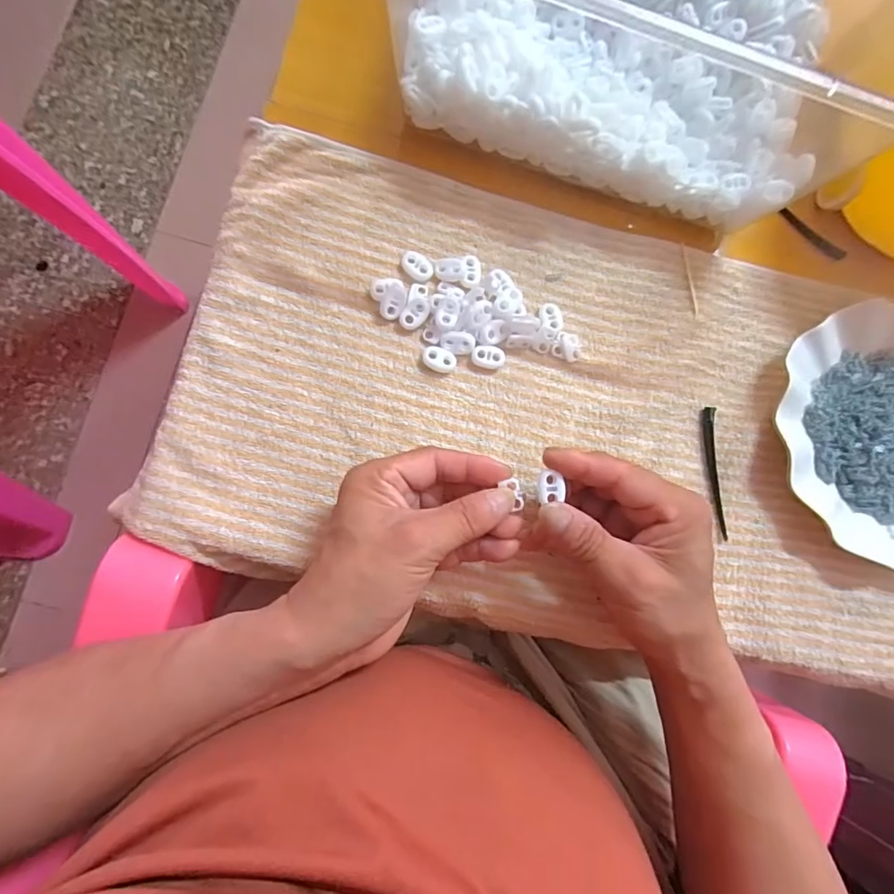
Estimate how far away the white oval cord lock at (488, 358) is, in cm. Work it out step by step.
Edges: (470, 358), (505, 358)
Real size ≈ 2.3 cm
Size in the image = 505 - 470 = 35 px
Focal length ≈ 500 px
Distance = focal length × real size / size in the image = 500 × 2.3 / 35 = 32.9 cm
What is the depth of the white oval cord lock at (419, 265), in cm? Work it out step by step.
Edges: (401, 267), (434, 267)
Real size ≈ 2.2 cm
Size in the image = 434 - 401 = 33 px
Distance = focal length × real size / size in the image = 500 × 2.2 / 33 = 33.3 cm
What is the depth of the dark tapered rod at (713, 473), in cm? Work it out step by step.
Edges: (708, 406), (721, 539)
Real size ≈ 9.2 cm
Size in the image = √((721 - 708)² + (539 - 406)²) = 134 px
Distance = focal length × real size / size in the image = 500 × 9.2 / 134 = 34.3 cm
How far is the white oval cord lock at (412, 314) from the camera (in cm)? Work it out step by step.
Edges: (414, 301), (414, 330)
Real size ≈ 2.0 cm
Size in the image = 330 - 301 = 29 px
Distance = focal length × real size / size in the image = 500 × 2.0 / 29 = 34.5 cm
